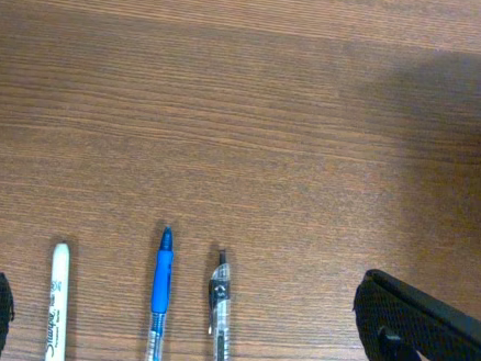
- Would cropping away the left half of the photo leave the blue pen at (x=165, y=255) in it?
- no
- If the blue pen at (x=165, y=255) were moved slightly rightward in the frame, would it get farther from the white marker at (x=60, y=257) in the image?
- yes
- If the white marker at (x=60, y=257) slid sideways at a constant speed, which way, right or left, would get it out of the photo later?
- right
